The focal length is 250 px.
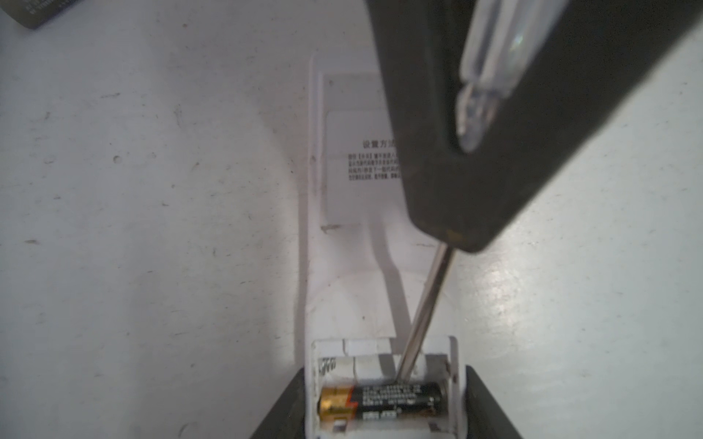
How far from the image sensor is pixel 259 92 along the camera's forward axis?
111mm

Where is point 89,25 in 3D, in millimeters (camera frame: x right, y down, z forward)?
(-133, -92, 115)

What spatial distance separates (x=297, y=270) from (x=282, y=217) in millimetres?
22

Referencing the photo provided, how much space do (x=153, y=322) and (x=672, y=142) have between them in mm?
232

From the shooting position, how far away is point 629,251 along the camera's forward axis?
4.03 inches

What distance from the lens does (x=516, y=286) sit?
101 millimetres

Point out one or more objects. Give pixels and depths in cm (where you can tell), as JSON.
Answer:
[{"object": "seated battery", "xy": [380, 402], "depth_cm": 7.5}, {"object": "screwdriver", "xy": [426, 304]}, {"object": "remote control", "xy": [354, 266]}]

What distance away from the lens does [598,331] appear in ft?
0.323

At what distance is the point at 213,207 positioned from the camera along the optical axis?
105 millimetres

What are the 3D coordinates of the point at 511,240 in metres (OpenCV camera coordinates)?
(0.055, 0.000, 0.103)

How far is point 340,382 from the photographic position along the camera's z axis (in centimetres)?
7.9

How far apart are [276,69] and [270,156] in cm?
3.9

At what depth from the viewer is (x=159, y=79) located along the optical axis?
112 mm

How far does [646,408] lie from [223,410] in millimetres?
165

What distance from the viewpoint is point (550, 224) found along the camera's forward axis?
0.104m
